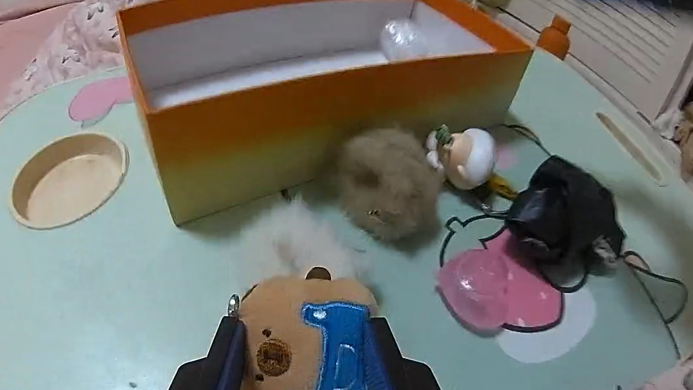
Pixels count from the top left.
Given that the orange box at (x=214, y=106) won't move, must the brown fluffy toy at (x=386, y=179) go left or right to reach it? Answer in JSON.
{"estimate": "left"}
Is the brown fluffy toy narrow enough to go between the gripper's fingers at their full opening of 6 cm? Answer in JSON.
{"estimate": true}
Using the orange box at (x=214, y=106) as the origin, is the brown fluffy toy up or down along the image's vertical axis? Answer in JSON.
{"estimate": "down"}
